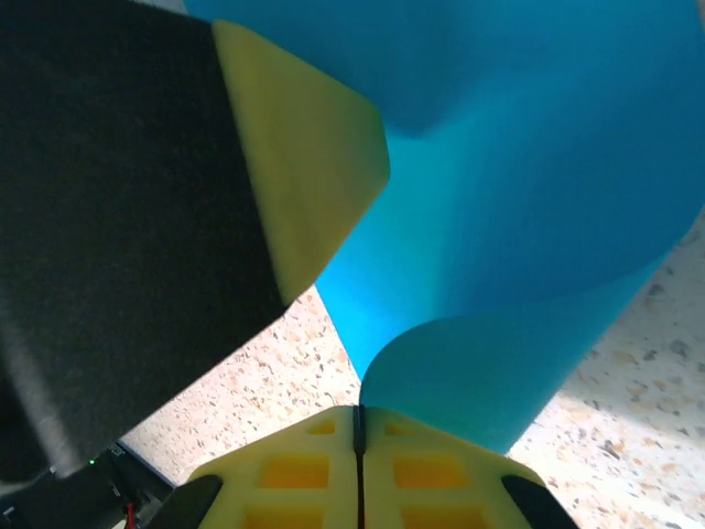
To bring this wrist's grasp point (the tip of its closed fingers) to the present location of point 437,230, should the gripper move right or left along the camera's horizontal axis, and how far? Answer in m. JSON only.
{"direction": "right", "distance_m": 0.017}

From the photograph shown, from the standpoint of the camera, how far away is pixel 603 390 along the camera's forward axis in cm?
8.9

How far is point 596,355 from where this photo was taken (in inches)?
3.41

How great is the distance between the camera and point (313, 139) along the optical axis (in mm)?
61

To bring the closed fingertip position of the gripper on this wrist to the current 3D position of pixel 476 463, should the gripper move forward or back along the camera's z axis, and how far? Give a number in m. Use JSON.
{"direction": "back", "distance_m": 0.028}

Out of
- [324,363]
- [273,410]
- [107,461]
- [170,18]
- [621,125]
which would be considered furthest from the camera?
[107,461]

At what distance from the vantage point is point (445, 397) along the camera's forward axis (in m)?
0.10

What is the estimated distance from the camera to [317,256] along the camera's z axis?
0.06 metres

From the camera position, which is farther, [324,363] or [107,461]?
[107,461]

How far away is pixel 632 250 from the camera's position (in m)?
0.07

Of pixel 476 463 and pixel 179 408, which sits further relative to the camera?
pixel 179 408

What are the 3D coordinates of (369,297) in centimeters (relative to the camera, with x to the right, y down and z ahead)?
(0.4, 0.8, 11.6)

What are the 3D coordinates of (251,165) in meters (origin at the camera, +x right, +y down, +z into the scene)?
(-0.013, -0.013, 0.053)

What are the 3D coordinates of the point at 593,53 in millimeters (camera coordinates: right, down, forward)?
(38, -34, 68)

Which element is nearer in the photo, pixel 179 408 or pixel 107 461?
pixel 179 408

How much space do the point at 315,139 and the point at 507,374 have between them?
6.8cm

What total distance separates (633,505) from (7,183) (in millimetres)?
125

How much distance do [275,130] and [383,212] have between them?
5.2 cm

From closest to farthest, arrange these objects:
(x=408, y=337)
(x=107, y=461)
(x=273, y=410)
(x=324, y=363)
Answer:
(x=408, y=337)
(x=324, y=363)
(x=273, y=410)
(x=107, y=461)

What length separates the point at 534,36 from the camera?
71 millimetres

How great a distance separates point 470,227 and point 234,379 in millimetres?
130

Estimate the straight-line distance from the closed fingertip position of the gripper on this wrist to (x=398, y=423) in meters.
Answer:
0.02

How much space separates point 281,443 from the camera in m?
0.07

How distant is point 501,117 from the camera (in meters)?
0.08

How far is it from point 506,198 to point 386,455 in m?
0.05

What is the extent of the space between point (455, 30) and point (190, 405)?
0.21 meters

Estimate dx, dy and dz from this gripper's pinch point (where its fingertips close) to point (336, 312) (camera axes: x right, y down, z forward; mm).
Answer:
(-7, -22, 33)
